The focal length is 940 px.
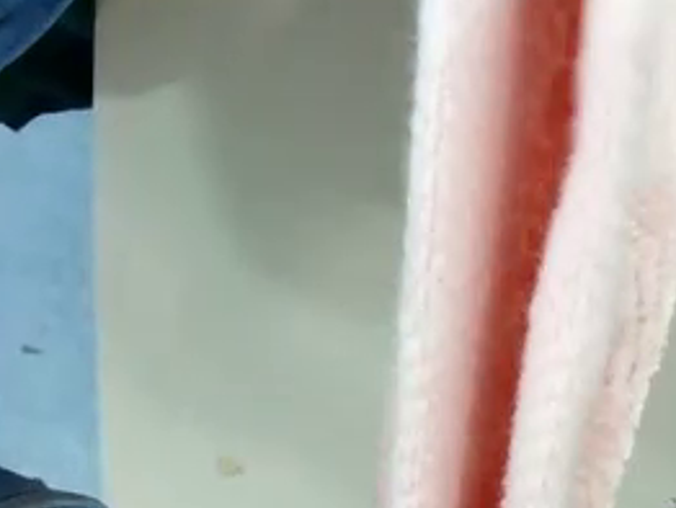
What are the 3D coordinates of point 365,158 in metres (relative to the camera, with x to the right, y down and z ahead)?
(0.016, -0.056, 0.546)

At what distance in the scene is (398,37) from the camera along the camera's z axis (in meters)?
0.523

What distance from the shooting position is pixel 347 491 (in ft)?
1.972

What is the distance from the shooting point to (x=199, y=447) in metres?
0.627

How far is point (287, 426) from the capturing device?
23.71 inches

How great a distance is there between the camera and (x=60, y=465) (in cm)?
179.6

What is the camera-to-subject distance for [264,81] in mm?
552

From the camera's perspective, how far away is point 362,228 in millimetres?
555

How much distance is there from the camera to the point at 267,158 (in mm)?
563

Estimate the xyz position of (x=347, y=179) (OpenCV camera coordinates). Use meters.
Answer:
(0.005, -0.044, 0.552)

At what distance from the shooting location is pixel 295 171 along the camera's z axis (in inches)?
22.04

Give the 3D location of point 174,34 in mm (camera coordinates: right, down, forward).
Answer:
(-102, -136, 563)
